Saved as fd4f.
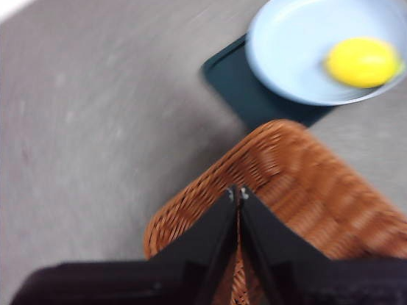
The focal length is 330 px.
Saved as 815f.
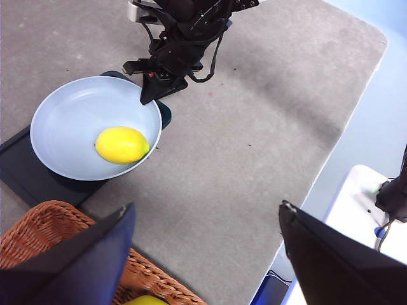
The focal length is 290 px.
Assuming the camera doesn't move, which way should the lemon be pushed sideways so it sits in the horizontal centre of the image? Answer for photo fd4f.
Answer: left
